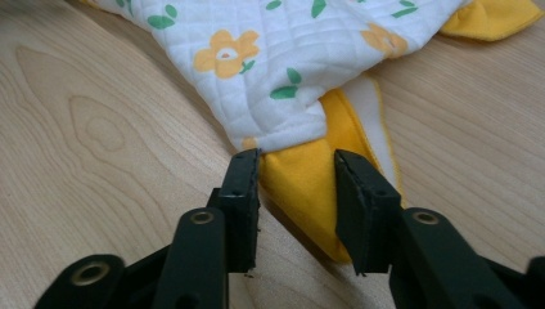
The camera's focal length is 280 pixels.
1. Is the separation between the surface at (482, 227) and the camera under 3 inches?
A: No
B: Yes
A
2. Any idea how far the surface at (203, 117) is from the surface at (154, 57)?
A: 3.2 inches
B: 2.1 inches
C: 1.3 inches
B
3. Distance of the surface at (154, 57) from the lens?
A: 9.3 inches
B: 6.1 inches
B
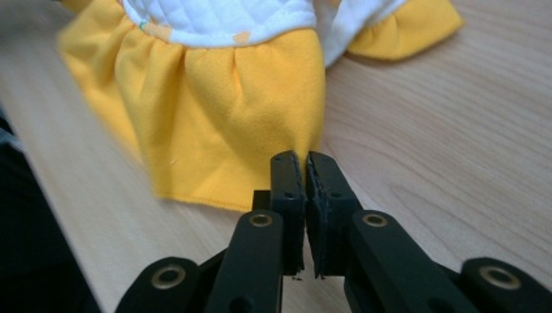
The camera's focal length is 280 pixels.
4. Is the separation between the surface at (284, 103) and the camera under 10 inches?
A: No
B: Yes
B
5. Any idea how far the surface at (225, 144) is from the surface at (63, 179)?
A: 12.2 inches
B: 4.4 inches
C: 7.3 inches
B
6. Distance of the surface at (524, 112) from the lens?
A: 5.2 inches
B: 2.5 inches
A
